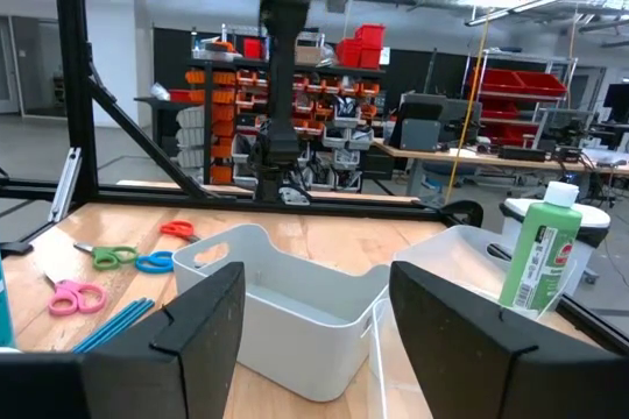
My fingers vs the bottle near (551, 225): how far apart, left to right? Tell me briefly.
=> 27.1 cm to the right, roughly.
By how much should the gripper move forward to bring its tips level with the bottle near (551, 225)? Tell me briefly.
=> Roughly 26.6 cm ahead of the tips.
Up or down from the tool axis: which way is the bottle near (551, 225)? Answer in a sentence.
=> Shift down.
